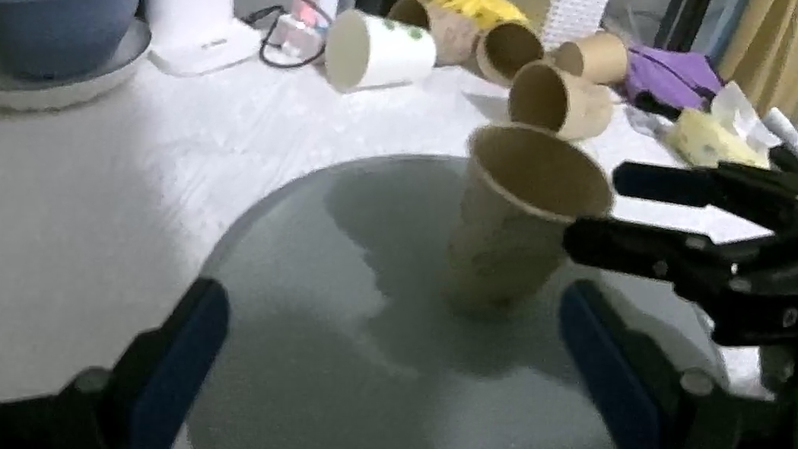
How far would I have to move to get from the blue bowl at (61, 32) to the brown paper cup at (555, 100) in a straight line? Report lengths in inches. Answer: ~16.1 inches
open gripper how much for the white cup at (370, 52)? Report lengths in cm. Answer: ~5.7 centimeters
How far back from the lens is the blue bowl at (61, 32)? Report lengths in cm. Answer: ~26.4 centimeters
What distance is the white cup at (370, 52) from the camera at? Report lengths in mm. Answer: ~367 millimeters
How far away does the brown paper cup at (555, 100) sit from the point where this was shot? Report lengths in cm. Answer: ~40.1 centimeters
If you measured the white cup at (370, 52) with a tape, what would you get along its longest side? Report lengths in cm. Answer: ~9.9 centimeters
